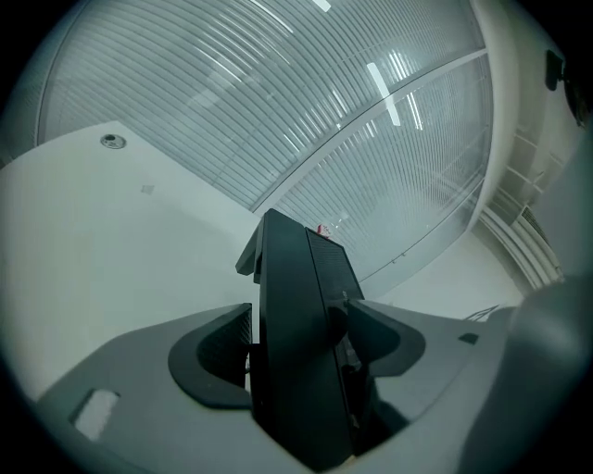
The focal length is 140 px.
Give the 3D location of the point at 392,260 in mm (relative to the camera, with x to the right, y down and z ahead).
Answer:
(785, 200, 1024)

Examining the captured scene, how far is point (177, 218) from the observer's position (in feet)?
0.715

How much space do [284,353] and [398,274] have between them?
5.569 feet

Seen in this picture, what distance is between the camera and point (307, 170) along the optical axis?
0.390 metres

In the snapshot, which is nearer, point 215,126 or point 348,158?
point 215,126

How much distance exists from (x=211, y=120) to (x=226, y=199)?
0.215m

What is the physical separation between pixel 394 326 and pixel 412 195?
80.8 cm

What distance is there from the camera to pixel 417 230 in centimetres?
83.0

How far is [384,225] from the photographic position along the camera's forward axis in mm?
698

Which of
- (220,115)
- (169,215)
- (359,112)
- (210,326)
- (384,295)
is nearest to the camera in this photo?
(210,326)

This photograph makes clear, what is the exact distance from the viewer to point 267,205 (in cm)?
43.5

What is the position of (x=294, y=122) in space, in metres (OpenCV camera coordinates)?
(-0.010, -0.307, 0.315)

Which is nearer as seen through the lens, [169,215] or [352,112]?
[169,215]

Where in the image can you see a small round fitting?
[112,142]

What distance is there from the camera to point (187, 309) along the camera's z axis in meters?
0.156

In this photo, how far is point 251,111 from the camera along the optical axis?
27.1cm

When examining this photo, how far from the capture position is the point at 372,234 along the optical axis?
72.5cm

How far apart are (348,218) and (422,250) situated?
3.686ft
